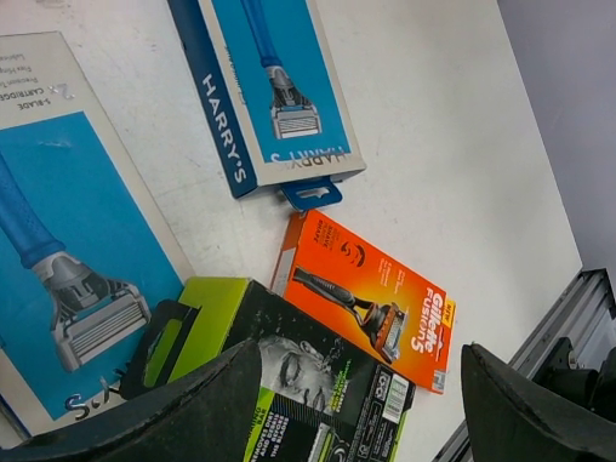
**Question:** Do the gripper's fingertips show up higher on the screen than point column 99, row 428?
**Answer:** Yes.

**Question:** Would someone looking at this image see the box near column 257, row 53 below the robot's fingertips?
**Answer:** No.

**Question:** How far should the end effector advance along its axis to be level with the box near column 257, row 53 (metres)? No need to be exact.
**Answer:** 0.26m.

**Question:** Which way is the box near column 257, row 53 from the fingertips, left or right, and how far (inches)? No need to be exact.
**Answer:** Left: 3in.

